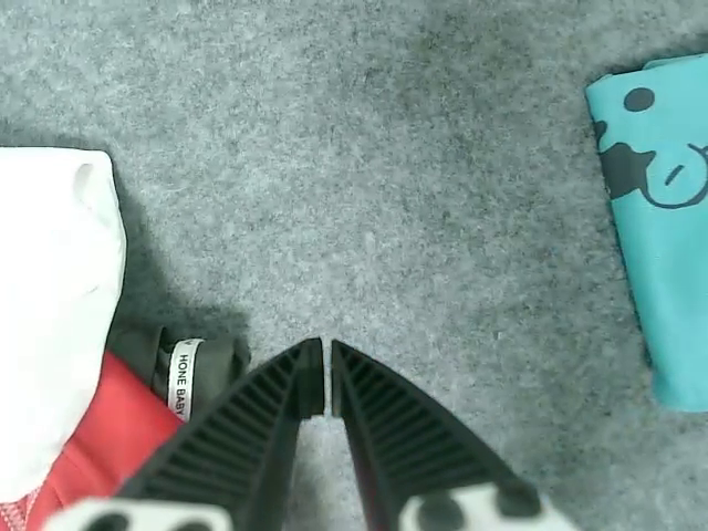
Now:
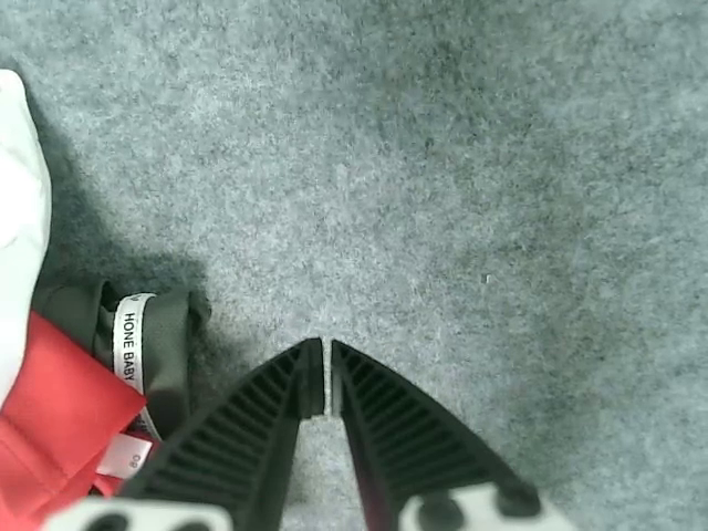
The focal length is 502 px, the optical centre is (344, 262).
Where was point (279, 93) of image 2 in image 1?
[319, 173]
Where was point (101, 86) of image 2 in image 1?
[174, 165]
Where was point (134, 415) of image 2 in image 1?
hidden
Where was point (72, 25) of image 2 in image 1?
[155, 118]
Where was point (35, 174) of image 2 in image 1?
[116, 235]
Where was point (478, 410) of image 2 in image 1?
hidden
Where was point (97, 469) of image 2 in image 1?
hidden
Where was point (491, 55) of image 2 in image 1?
[498, 145]
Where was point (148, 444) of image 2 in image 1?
hidden
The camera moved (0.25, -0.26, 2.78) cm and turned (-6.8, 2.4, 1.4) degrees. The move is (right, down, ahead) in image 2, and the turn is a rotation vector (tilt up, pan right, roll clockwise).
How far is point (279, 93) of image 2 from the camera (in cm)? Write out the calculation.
In image 1: (319, 173)
Lens distortion: small
Without the rotation = (319, 173) rotated by (6.8, -2.4, -1.4) degrees = (294, 110)
Parallax in y = 110 − 93 = 17 px
Pixels from centre = 110 − 262 = -152 px
Depth = (focal length × move down − pixels from centre × move ahead) ÷ parallax = (502 × (-0.26) − (-152) × 2.78) ÷ 17 = (-130.52 − (-422.56)) ÷ 17 = 292.04 ÷ 17 = 17.2 cm
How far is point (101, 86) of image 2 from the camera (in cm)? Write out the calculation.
In image 1: (174, 165)
Lens distortion: small
Without the rotation = (174, 165) rotated by (6.8, -2.4, -1.4) degrees = (141, 104)
Parallax in x = 141 − 101 = 40 px
Pixels from centre = 141 − 344 = -203 px
Depth = (focal length × move right − pixels from centre × move ahead) ÷ parallax = (502 × 0.25 − (-203) × 2.78) ÷ 40 = (125.5 − (-564.34)) ÷ 40 = 689.84 ÷ 40 = 17.2 cm
